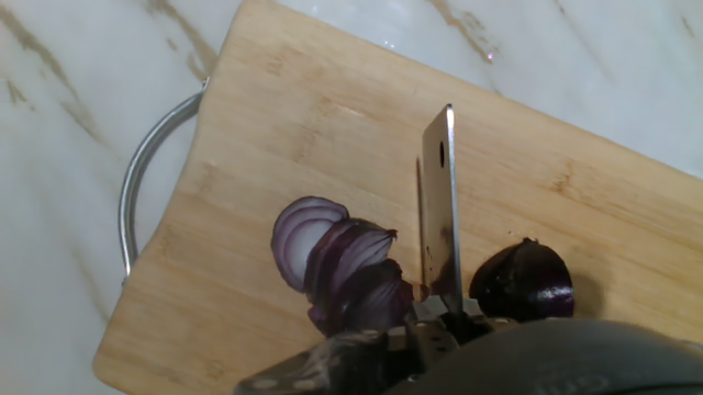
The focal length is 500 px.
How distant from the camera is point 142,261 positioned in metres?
0.280

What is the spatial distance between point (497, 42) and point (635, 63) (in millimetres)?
84

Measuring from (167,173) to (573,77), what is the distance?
0.249 m

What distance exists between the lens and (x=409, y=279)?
28.1 centimetres

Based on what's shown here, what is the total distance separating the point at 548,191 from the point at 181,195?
0.206m

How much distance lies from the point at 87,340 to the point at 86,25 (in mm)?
187

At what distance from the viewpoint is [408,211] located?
0.280 meters

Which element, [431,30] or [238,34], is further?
[431,30]

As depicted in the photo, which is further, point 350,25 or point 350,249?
point 350,25

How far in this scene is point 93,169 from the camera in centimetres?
29.6

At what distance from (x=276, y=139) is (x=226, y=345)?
11.9 cm

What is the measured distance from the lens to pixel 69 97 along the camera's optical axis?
11.66 inches

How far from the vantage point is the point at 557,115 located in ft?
0.980

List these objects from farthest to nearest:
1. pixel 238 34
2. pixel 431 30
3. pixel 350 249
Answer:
1. pixel 431 30
2. pixel 238 34
3. pixel 350 249

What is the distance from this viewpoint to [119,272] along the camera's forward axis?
296mm

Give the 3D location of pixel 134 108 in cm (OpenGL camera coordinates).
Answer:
(-13.3, 5.5, -29.6)

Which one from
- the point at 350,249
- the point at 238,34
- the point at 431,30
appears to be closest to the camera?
the point at 350,249

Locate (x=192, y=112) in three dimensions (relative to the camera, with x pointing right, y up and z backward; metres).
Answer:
(-0.098, 0.052, -0.295)

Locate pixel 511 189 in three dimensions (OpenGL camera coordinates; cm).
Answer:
(8.6, 0.7, -28.0)

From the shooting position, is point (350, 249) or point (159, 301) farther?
point (159, 301)

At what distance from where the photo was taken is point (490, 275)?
269 millimetres

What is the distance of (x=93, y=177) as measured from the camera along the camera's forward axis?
11.65 inches

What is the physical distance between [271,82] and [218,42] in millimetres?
49
